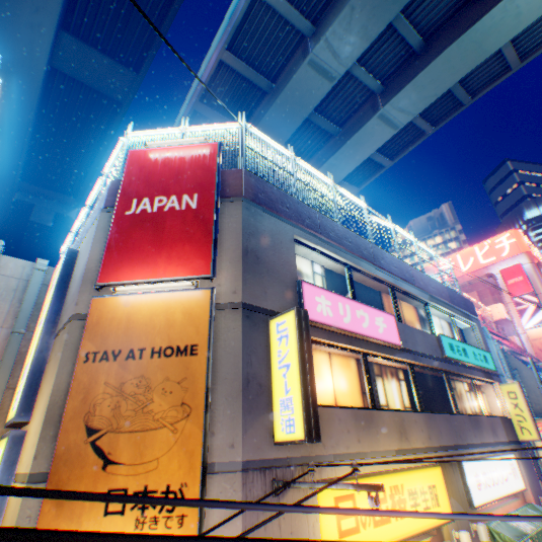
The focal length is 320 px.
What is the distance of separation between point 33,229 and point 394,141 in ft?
97.2

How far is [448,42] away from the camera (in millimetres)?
16057

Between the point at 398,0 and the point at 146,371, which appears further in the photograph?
the point at 398,0

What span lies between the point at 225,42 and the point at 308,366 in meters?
17.5

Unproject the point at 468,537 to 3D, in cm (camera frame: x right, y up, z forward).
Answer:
(546, -736, 880)

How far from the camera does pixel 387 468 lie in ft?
26.2

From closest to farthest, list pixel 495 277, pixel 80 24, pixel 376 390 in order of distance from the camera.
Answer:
1. pixel 376 390
2. pixel 80 24
3. pixel 495 277

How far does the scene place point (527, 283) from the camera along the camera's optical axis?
43.0 m

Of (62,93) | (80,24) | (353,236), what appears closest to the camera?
(353,236)

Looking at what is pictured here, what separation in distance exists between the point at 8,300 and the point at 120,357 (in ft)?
18.5

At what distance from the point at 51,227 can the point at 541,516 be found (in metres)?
32.8

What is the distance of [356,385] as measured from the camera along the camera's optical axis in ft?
31.1

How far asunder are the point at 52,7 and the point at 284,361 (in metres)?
19.3

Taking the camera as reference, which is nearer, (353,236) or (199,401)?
(199,401)

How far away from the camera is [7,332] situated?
928 cm

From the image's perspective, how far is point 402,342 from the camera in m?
11.1

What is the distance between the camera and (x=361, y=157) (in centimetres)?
2188

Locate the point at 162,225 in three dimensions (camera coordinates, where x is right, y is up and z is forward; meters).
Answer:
(-2.64, 1.11, 8.01)

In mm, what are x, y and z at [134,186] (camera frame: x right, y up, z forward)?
(-3626, 2233, 8722)

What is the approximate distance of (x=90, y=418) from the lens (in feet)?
19.6

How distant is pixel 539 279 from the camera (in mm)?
43106

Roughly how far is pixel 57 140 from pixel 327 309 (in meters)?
24.2

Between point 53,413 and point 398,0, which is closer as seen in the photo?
point 53,413
